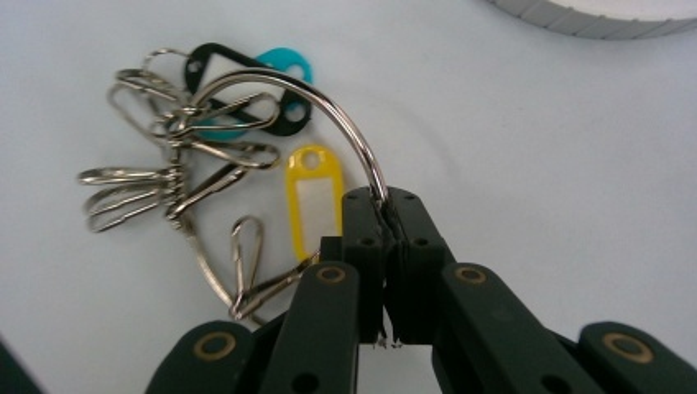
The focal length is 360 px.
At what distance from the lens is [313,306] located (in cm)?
6.3

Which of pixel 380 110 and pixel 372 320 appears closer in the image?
pixel 372 320

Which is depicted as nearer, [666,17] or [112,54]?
[666,17]

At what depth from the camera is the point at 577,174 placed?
130 millimetres

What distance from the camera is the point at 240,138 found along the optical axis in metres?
0.133

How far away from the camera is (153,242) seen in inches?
5.53

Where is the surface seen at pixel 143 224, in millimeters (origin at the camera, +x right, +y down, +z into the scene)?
(-80, 11, 140)

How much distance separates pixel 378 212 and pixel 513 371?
58 mm

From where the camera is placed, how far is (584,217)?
0.132 m

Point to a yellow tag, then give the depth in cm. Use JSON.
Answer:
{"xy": [316, 192], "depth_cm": 13.1}

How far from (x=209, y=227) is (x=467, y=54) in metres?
0.115

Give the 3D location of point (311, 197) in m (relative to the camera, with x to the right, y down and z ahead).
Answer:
(-0.013, 0.000, 0.132)

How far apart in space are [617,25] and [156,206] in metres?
0.173

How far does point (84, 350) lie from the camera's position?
148 millimetres

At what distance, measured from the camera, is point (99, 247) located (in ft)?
0.466

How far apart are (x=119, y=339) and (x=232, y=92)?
0.367 feet

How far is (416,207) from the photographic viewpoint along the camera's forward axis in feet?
0.312
